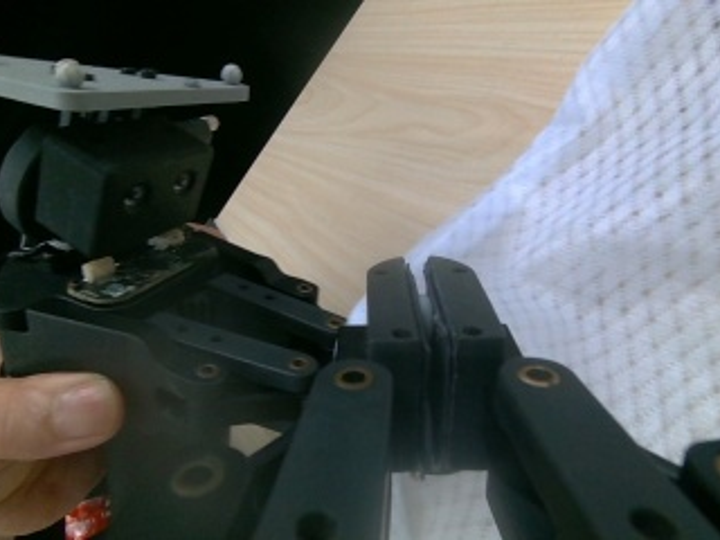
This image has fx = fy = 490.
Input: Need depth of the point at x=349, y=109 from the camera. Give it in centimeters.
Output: The camera is 34.6 centimeters from the point at x=349, y=109.
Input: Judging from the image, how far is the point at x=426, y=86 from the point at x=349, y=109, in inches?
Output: It comes to 2.7 inches.
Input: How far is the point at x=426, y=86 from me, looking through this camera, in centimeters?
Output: Approximately 29.6 centimeters.
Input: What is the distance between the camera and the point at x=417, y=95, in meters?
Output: 0.297 meters or so.
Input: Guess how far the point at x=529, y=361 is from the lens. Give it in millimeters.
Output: 72 millimeters from the camera.
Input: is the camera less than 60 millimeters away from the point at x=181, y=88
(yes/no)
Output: No
